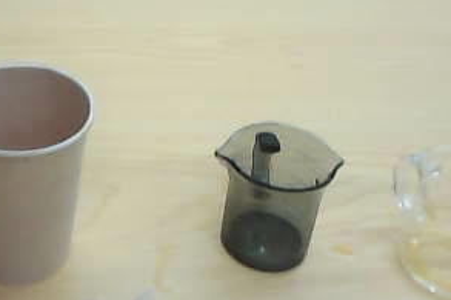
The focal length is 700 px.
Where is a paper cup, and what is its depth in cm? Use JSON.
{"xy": [16, 171], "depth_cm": 30.6}
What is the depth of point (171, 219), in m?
0.408
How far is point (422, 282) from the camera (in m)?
0.381
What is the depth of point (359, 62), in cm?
58.8
